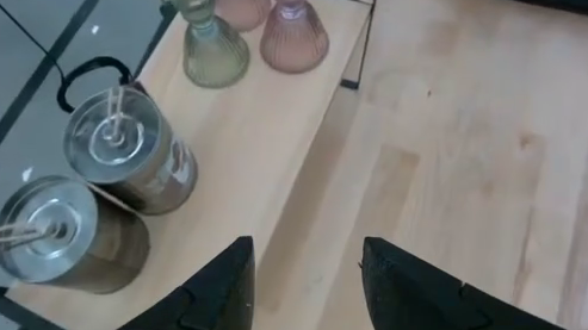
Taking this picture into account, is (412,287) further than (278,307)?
No

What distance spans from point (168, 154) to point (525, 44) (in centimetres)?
52.8

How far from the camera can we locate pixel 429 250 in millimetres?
460

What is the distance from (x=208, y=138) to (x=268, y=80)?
0.085m

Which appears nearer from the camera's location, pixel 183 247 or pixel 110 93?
pixel 110 93

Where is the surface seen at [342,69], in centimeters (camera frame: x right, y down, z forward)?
(4.7, -9.3, 38.8)

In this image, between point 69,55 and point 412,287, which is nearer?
point 412,287

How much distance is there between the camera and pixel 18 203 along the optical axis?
25.3cm

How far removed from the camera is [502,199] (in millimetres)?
481

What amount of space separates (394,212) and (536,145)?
7.97 inches

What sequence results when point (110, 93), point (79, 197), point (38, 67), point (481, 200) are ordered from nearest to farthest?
point (79, 197)
point (110, 93)
point (481, 200)
point (38, 67)

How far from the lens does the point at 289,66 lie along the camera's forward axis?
38.4 centimetres

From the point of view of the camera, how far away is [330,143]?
52.0 centimetres

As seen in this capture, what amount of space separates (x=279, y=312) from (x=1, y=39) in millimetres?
1982

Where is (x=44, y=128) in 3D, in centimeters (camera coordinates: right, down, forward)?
(-101.4, -15.1, 150.3)

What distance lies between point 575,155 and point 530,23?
208 mm

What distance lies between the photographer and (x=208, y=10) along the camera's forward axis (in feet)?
1.070

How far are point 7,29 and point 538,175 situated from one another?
2151mm

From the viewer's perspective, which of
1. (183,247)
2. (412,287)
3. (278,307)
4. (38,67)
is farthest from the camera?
(38,67)

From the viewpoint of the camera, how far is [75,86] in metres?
1.519

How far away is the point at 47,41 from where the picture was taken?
1.693m

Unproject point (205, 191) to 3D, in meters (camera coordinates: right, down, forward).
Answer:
(-0.080, 0.024, 0.344)

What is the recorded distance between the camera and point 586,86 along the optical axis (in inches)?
21.12
